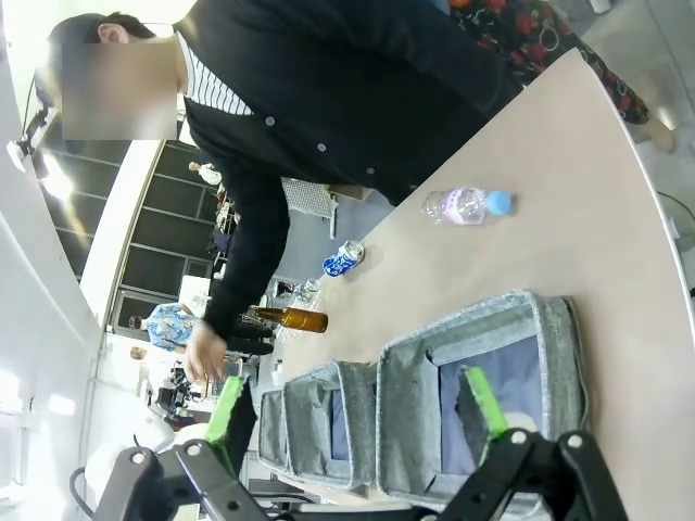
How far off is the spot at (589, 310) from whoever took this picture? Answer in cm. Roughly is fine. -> approximately 35 centimetres
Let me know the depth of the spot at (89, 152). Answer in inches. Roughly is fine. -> approximately 204 inches
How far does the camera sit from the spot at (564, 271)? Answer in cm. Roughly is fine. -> approximately 39 centimetres
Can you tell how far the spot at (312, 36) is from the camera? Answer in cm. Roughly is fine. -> approximately 50 centimetres
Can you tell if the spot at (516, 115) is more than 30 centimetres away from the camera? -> yes
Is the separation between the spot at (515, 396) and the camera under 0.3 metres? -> no
